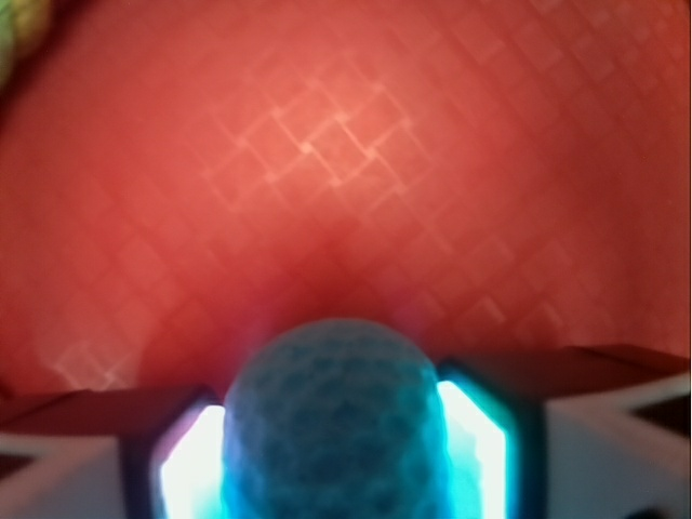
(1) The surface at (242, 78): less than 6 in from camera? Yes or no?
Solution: Yes
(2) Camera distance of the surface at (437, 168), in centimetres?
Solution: 7.6 cm
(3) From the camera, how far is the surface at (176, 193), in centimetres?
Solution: 7.7 cm
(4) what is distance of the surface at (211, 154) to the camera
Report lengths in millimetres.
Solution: 76 mm
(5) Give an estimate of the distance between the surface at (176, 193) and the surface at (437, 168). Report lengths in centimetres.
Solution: 5.7 cm
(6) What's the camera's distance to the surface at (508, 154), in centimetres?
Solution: 7.5 cm
